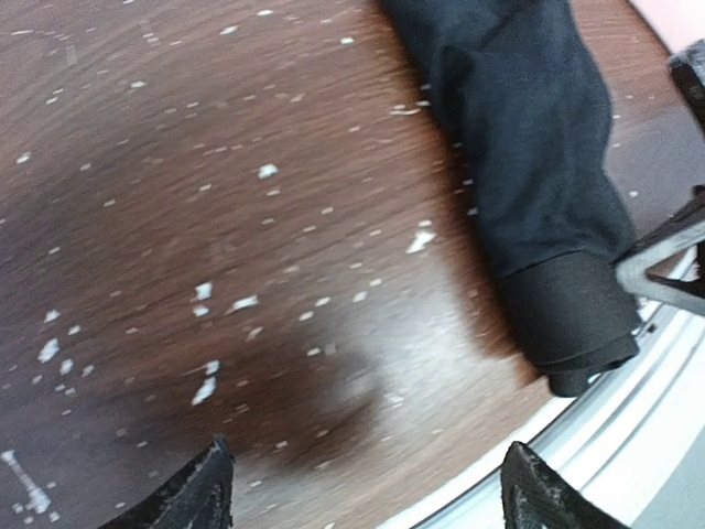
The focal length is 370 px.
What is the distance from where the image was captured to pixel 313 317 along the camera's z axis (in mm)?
136

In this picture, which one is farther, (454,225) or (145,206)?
(454,225)

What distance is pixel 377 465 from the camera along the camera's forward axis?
0.459 ft

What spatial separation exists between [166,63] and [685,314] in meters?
0.36

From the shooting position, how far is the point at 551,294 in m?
0.14

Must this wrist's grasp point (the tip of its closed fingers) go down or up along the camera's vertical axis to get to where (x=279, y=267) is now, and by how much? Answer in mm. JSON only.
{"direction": "up", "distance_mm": 55}

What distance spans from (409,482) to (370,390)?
0.157 feet

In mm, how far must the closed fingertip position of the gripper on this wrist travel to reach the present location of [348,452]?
48

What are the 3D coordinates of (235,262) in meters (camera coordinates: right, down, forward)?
(-0.046, -0.004, 0.129)

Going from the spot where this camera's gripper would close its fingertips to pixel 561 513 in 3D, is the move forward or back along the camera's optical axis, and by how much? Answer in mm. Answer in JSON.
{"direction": "back", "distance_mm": 37}

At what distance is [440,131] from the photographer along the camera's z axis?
154 millimetres

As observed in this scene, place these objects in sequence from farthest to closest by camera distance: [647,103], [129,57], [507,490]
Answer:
[647,103], [129,57], [507,490]

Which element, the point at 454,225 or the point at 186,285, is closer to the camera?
the point at 186,285

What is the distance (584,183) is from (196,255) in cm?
16.7

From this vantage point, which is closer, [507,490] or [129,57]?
[507,490]

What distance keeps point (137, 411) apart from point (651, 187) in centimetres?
31.8

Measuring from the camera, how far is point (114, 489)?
110 mm

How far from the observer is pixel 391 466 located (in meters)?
0.14

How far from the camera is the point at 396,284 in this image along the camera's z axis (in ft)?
0.48

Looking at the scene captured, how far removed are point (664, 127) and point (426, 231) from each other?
0.806ft

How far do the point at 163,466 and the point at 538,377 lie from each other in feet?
0.56

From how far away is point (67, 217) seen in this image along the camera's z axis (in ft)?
0.36

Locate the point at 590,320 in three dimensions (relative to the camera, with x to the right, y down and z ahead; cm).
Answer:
(9.8, 1.9, 13.8)

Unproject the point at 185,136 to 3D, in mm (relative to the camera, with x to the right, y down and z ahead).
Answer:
(-68, -54, 125)

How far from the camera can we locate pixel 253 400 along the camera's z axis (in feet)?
0.42

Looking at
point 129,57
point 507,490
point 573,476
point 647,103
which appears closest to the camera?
point 507,490

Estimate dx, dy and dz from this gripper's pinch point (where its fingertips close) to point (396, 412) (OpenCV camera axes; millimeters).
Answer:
(12, 4, 50)
